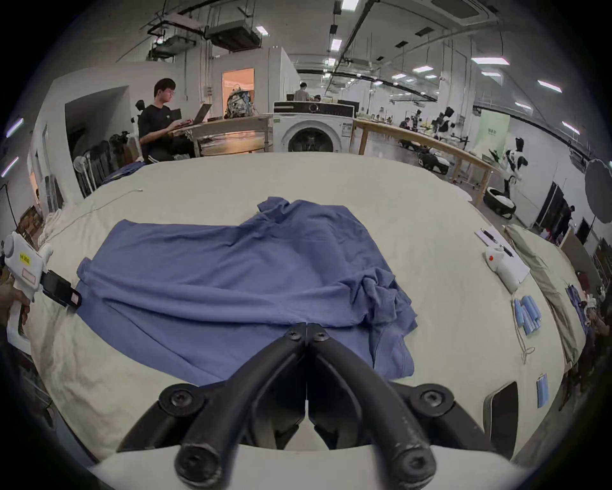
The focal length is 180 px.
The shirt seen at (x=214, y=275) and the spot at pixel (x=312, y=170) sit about four hundred eighty-six millimetres from each other.
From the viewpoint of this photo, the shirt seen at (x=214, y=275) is two hundred forty-seven millimetres away.
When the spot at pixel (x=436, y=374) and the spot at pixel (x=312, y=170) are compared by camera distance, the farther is the spot at pixel (x=312, y=170).
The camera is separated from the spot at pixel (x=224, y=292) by two hundred twenty-one millimetres.
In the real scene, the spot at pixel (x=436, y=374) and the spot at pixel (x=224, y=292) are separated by two hundred ninety-six millimetres, point to point.
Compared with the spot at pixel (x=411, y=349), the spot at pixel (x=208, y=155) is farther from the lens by one thousand two hundred nine millimetres.
